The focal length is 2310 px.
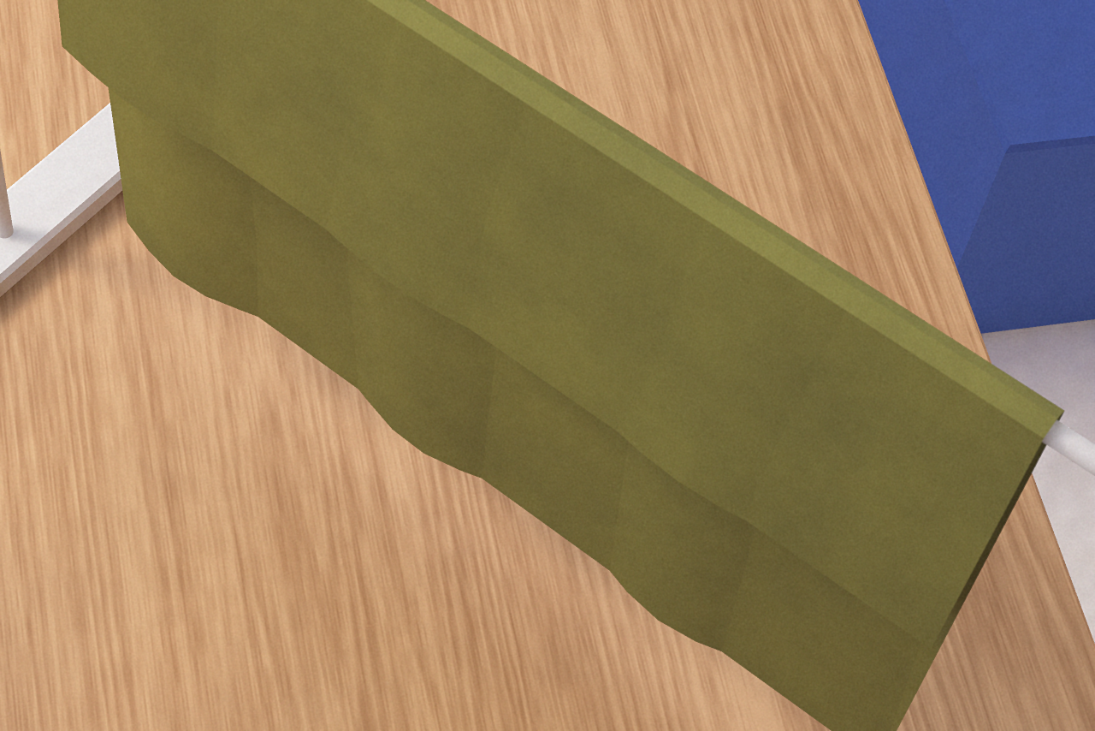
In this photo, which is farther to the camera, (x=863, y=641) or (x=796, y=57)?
(x=796, y=57)

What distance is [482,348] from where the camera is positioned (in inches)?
29.62

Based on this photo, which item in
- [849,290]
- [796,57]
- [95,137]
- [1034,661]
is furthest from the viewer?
[796,57]

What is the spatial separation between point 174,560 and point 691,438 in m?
0.258

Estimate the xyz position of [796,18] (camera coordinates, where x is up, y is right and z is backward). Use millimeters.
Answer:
(154, 111, -1027)

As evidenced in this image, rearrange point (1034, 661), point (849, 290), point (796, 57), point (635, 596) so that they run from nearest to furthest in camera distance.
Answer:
point (849, 290) → point (635, 596) → point (1034, 661) → point (796, 57)

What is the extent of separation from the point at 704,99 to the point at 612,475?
286 mm

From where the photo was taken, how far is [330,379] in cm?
89.9

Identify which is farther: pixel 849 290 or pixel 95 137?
pixel 95 137

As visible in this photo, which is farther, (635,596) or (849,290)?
(635,596)

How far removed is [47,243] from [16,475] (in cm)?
10.1

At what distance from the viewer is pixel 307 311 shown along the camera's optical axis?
82.0 centimetres

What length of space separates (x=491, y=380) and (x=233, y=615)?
148 mm

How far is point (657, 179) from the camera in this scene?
60.8cm

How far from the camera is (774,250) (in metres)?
0.598

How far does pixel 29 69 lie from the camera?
3.180 feet

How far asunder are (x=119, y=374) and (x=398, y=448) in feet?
0.367

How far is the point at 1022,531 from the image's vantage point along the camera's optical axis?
0.891 meters

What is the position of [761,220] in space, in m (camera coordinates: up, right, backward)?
(0.038, 0.056, -0.604)

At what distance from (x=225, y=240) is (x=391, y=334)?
0.079 metres

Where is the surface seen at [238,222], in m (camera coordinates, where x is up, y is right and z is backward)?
(0.050, -0.108, -0.803)

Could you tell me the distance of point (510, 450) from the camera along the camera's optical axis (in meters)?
0.792

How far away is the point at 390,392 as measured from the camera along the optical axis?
0.810 metres
